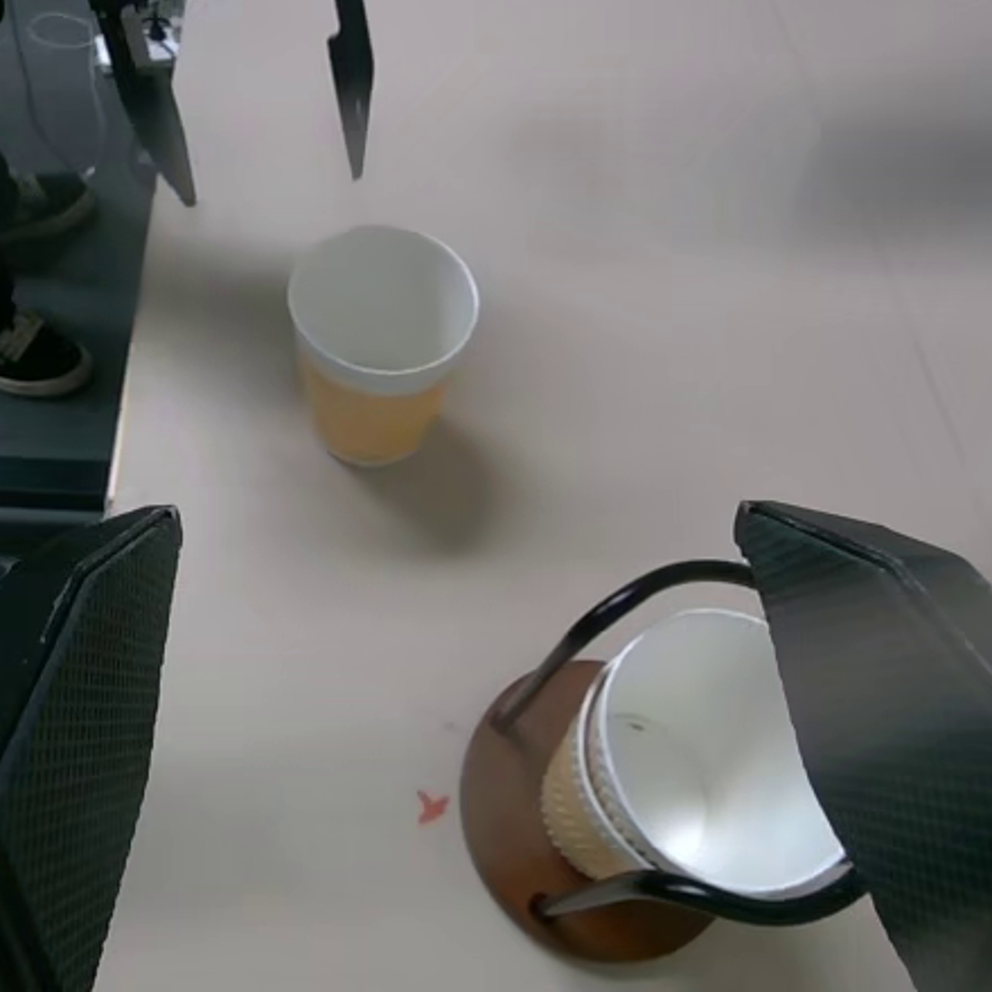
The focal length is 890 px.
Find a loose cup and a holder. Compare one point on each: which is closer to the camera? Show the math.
Loose cup: at (379, 341), depth ≈ 38.7 cm
Holder: at (521, 810), depth ≈ 31.4 cm
Depths: 31.4 < 38.7
Answer: holder
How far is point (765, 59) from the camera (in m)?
0.550
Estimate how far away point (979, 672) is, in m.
0.065
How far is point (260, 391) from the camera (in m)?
0.394
